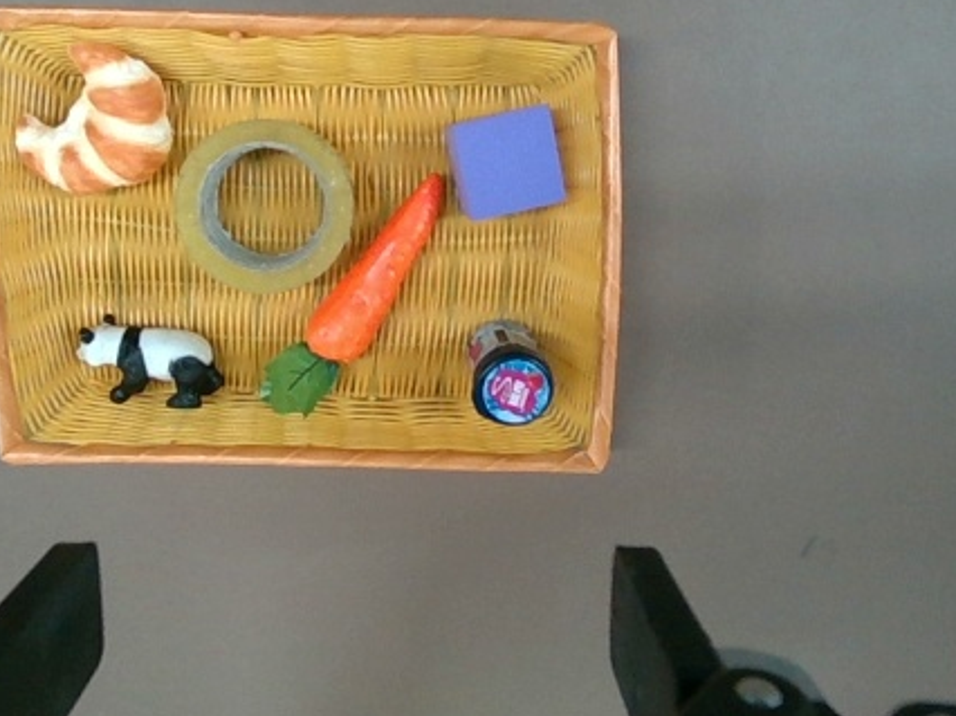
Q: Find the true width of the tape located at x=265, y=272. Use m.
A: 0.111
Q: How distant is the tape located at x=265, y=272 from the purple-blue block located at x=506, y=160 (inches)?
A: 6.5
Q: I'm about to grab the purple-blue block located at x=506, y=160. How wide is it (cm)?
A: 6.4
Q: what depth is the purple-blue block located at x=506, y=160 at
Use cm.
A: 53.1
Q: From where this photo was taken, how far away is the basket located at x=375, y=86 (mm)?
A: 584
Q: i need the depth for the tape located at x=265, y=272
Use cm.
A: 55.3
